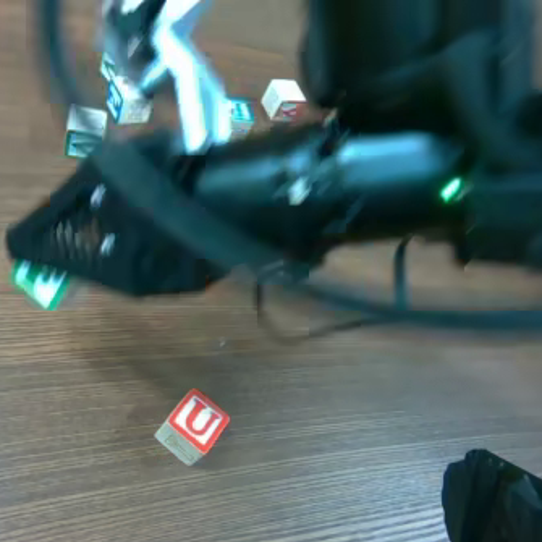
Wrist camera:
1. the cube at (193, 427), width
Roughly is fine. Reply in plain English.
Probably around 3 centimetres.
